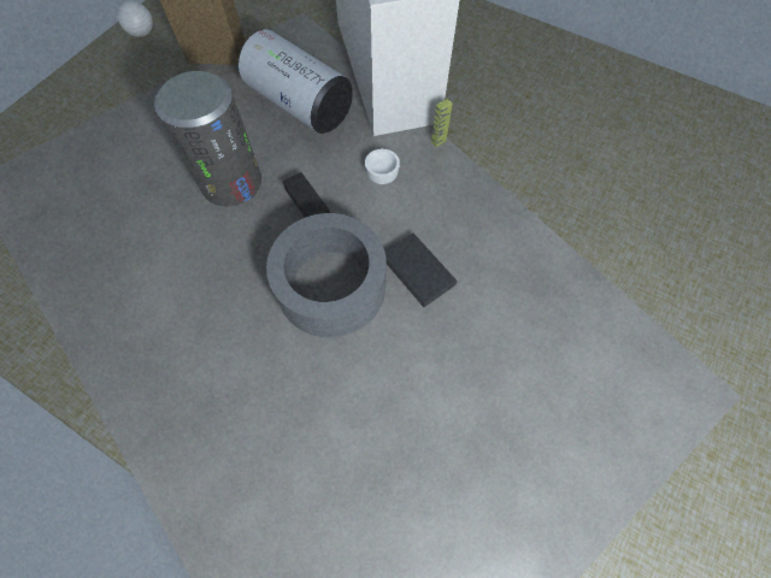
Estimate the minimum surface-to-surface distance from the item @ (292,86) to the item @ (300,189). About 5.4 centimetres.
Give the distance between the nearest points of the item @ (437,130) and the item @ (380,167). About 5.1 centimetres.
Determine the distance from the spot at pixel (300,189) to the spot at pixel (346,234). About 9.1 centimetres.
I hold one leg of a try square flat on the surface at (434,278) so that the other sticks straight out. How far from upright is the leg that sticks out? About 0°.
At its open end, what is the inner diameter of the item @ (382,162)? About 3.2 centimetres.
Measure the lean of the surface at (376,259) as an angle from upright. About 90°.
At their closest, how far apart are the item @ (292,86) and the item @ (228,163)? About 6.6 centimetres.
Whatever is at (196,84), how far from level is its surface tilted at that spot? About 0°.
